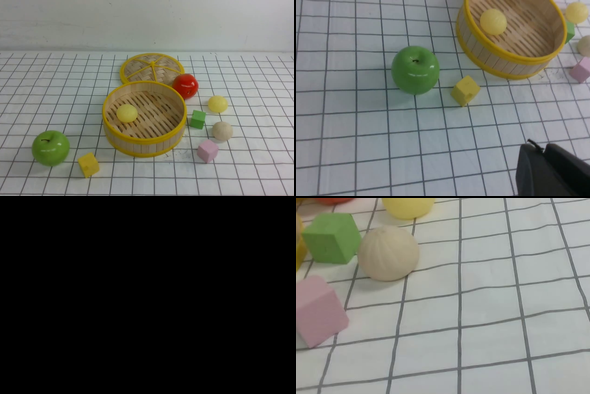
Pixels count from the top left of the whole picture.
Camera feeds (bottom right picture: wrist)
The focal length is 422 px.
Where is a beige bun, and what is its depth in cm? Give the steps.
Location: (388, 253)
Edges: (357, 253), (419, 253)
Size in the image = 419 - 357 = 62 px
Physical size ≈ 5.2 cm
Distance from the camera = focal length * physical size / size in the image = 422 * 5.2 / 62 = 35.4 cm
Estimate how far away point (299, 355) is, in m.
0.322
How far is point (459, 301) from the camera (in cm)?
34.1
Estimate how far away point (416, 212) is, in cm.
43.6
